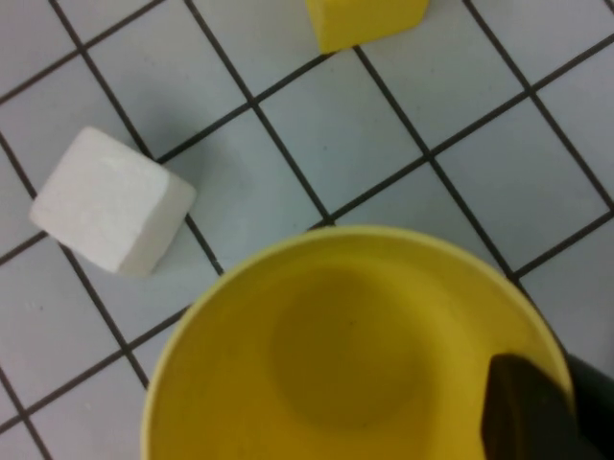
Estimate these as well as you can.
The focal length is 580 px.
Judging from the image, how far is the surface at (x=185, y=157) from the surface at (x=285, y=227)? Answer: 4.2 cm
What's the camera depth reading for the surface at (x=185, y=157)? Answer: 19.9 cm
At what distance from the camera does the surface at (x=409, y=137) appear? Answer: 19.6 cm
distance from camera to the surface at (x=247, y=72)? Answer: 20.0 cm
